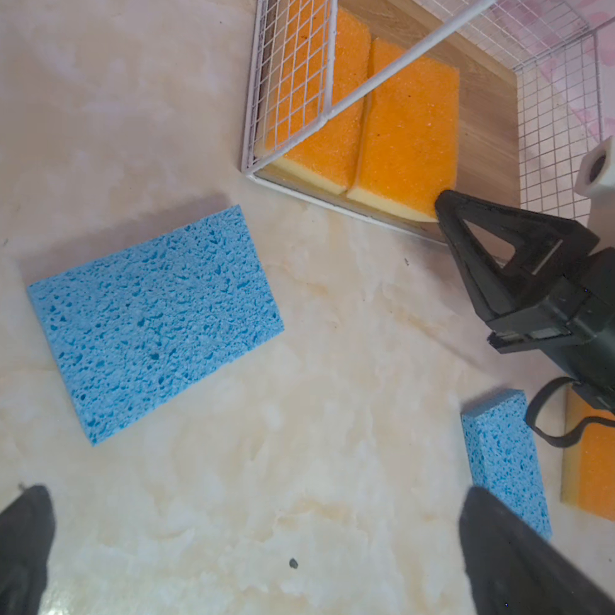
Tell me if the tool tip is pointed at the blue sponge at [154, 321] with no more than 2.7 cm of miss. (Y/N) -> N
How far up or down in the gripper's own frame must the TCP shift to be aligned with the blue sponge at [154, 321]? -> The gripper should go 3.2 cm down.
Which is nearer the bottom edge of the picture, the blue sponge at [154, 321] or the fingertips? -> The fingertips are nearer the bottom of the picture than the blue sponge at [154, 321].
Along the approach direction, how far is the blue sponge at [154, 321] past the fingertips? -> 12.2 cm along the approach axis.
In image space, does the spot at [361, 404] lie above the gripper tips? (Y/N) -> Y.
